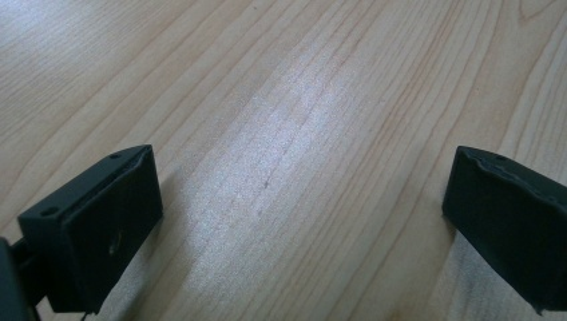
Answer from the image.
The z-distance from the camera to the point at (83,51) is 120 millimeters.
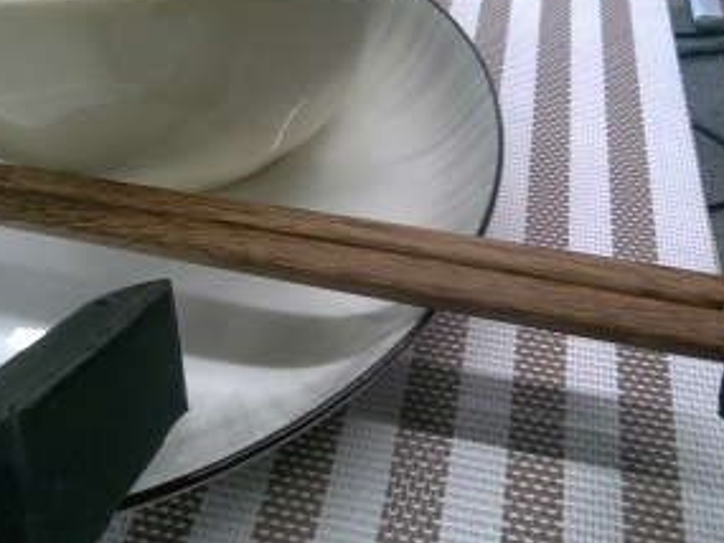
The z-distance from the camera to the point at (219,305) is 122 millimeters.
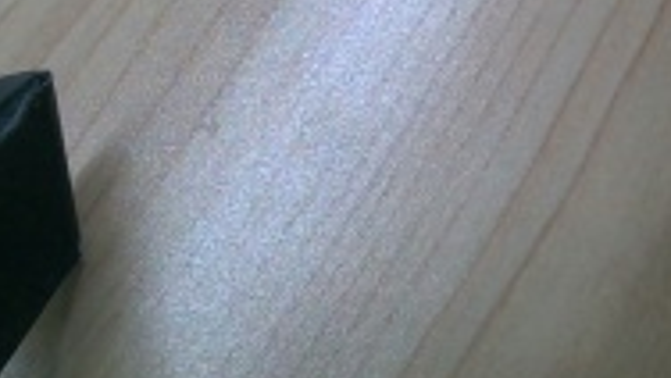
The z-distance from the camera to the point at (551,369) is 91 millimeters.
